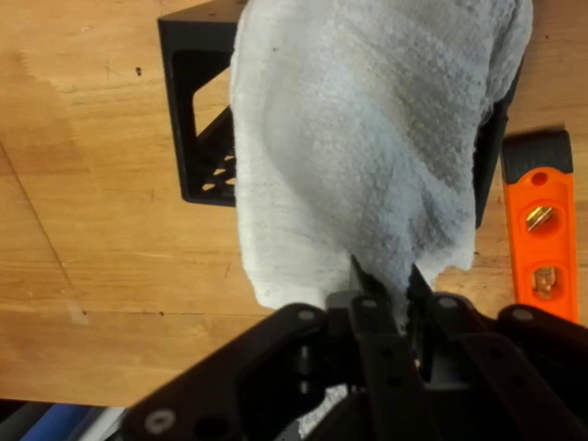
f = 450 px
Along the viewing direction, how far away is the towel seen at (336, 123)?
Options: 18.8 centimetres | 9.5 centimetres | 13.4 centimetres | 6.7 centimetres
13.4 centimetres
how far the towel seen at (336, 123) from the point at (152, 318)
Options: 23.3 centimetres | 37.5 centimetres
37.5 centimetres
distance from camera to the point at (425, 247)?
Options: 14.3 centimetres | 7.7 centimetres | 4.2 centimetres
14.3 centimetres
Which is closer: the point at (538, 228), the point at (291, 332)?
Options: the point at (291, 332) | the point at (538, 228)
the point at (291, 332)
